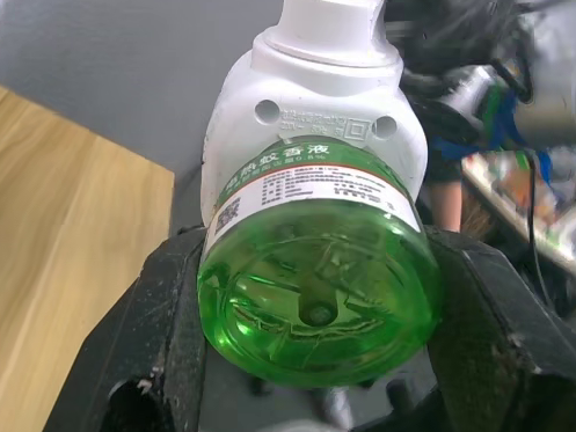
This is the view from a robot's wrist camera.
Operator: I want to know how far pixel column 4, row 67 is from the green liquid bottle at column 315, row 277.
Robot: 0.782 m
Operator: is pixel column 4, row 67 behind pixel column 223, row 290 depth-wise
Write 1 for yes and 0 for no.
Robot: 1
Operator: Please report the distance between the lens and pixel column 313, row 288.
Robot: Roughly 0.078 m from the viewpoint.
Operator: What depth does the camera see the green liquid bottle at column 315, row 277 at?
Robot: I'd say 0.077 m.
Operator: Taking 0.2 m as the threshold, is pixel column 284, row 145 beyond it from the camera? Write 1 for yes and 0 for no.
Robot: 0
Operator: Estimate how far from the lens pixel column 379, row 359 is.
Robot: About 0.084 m from the camera.
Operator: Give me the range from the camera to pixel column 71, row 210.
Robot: Looks like 0.414 m.
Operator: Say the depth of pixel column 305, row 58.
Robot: I'd estimate 0.095 m.
